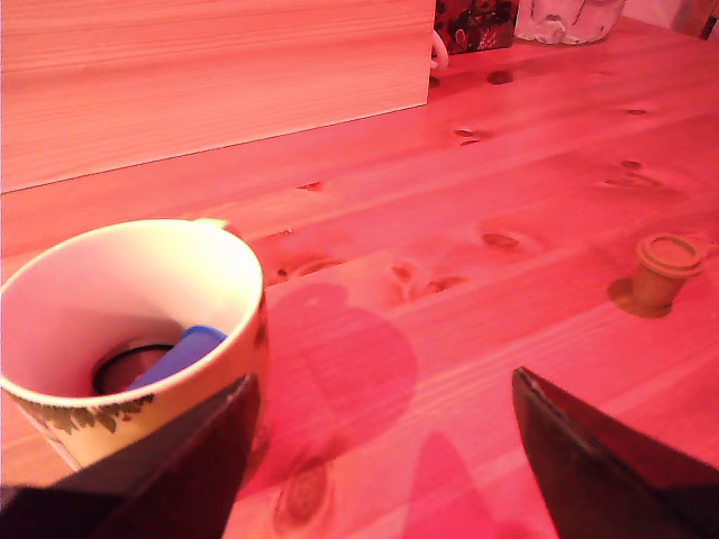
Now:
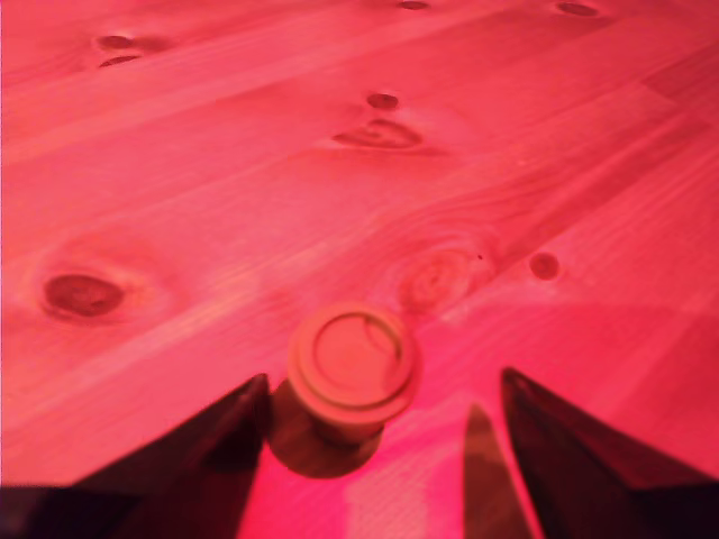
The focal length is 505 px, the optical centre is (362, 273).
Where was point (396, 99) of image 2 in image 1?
[639, 164]
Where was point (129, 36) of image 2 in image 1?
[469, 130]
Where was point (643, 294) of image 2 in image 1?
out of view
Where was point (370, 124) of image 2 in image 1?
[626, 175]
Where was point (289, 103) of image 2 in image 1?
[573, 164]
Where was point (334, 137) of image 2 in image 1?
[606, 181]
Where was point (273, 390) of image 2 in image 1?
[609, 284]
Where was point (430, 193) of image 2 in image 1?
[674, 211]
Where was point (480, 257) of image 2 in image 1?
[712, 242]
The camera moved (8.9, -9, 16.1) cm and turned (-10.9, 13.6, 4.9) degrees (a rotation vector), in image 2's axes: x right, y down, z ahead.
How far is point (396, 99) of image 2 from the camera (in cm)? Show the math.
In image 1: (639, 164)
Lens distortion: small
Corrected for the turn = (639, 164) rotated by (10.9, -13.6, -4.9) degrees = (497, 55)
Shift in x = 497 − 396 = 101 px
Pixels from centre = 497 − 362 = 135 px
Depth = (focal length × move right − pixels from centre × move ahead) ÷ shift = (505 × 8.9 − 135 × 16.1) ÷ 101 = (4494.5 − 2173.5) ÷ 101 = 2321 ÷ 101 = 23.0 cm
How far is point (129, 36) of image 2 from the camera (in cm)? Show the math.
In image 1: (469, 130)
Lens distortion: small
Corrected for the turn = (469, 130) rotated by (10.9, -13.6, -4.9) degrees = (333, 19)
Shift in x = 333 − 129 = 204 px
Pixels from centre = 333 − 362 = -29 px
Depth = (focal length × move right − pixels from centre × move ahead) ÷ shift = (505 × 8.9 − (-29) × 16.1) ÷ 204 = (4494.5 − (-466.9)) ÷ 204 = 4961.4 ÷ 204 = 24.3 cm
